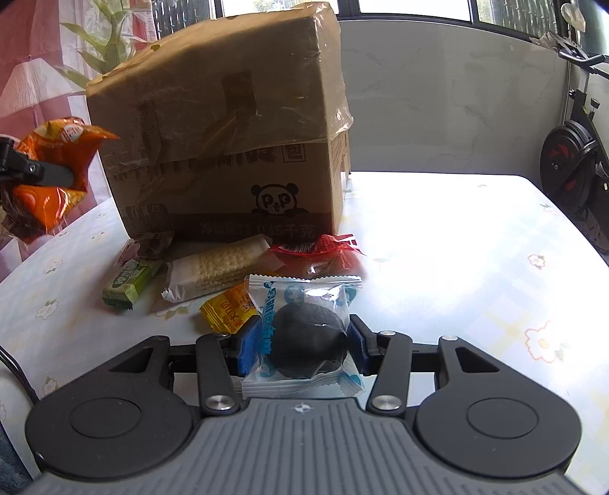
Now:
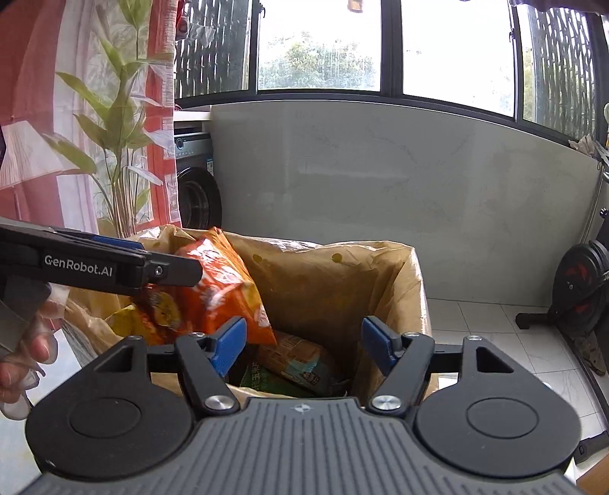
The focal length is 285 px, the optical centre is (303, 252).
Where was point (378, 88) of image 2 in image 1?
[337, 11]
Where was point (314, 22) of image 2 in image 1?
out of view
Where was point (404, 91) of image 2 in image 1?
[361, 11]
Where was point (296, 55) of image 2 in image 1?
out of view
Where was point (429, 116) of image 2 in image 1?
[389, 25]
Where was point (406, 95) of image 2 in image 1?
[364, 13]
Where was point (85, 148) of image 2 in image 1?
[89, 75]
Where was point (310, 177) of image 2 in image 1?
hidden
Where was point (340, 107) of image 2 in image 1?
hidden
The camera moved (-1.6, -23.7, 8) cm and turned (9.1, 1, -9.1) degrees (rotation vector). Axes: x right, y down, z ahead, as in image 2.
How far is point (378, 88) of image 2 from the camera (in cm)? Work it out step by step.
In image 1: (337, 11)
Lens distortion: too large to triangulate
Estimated depth ≈ 123.3 cm
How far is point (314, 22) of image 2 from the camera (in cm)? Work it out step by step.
In image 1: out of view, so can't triangulate
Estimated depth ≈ 113.2 cm
